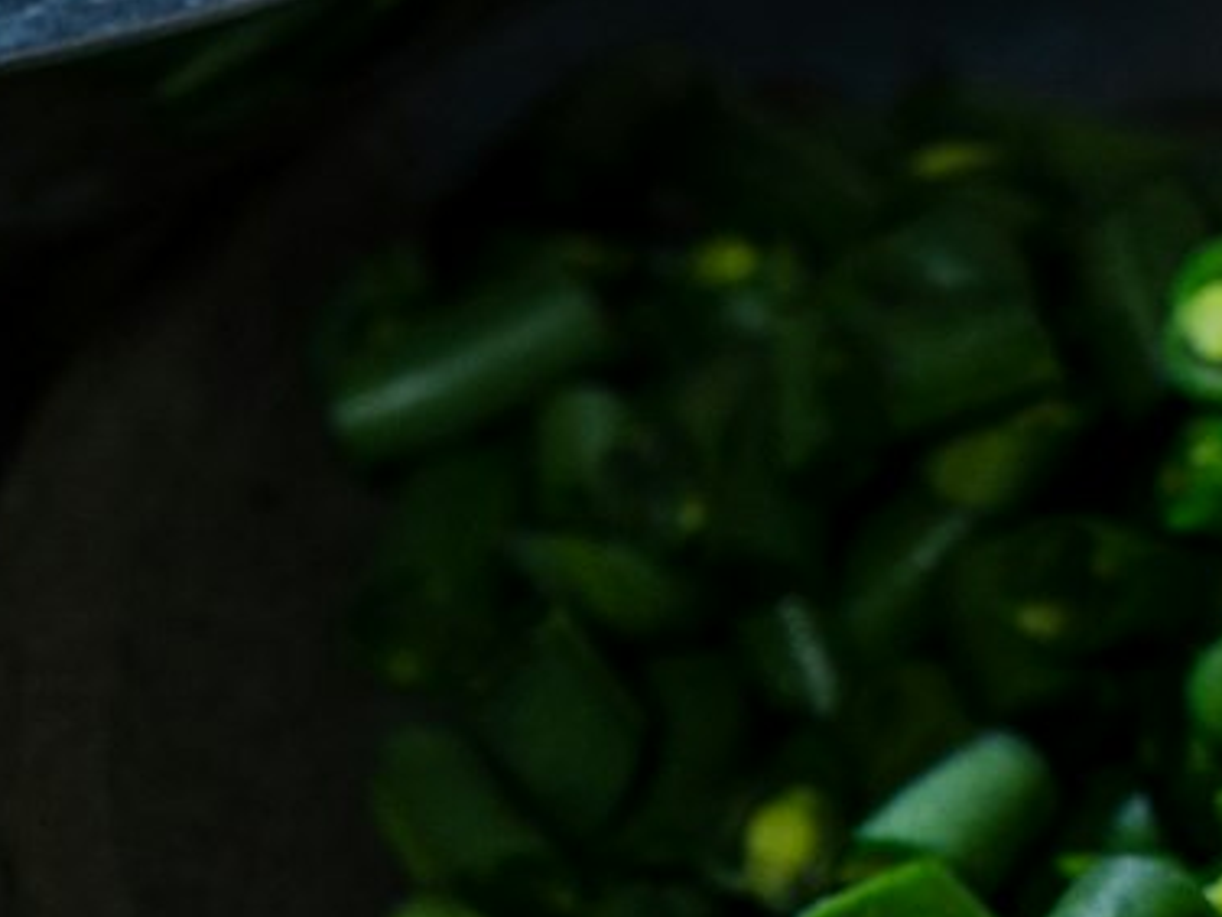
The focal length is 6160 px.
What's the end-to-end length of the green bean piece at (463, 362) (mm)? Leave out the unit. 17
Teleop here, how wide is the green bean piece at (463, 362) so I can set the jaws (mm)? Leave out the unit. 8
